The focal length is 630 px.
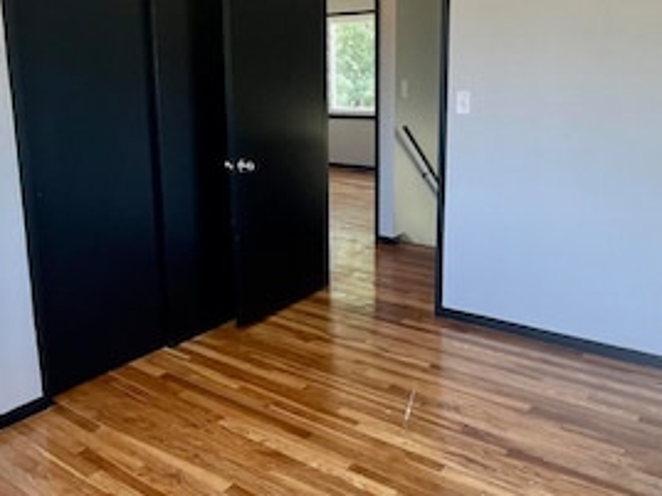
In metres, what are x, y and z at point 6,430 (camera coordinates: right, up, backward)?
(-1.28, -0.70, -2.49)

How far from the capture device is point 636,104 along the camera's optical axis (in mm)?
2764

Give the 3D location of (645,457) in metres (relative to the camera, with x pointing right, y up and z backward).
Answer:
(1.09, -0.72, -2.33)

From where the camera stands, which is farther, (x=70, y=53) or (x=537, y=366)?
(x=537, y=366)

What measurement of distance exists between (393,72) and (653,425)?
3053 mm

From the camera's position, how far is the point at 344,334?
336 centimetres

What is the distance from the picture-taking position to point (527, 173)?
3.12 meters

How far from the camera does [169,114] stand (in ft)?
9.86

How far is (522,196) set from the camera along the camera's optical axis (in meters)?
3.16

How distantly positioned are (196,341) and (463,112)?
1.81 metres

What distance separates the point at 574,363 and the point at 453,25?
1730mm

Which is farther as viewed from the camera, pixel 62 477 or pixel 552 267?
pixel 552 267

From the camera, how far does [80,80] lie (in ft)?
8.51

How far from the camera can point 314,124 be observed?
3641 millimetres

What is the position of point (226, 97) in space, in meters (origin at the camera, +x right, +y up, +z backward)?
(-0.54, 0.79, -3.15)

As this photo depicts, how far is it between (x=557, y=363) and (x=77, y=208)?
228cm

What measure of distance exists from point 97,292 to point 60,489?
94 centimetres

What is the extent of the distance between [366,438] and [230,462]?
51 centimetres

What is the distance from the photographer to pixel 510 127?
3107mm

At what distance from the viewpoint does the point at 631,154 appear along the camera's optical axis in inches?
111
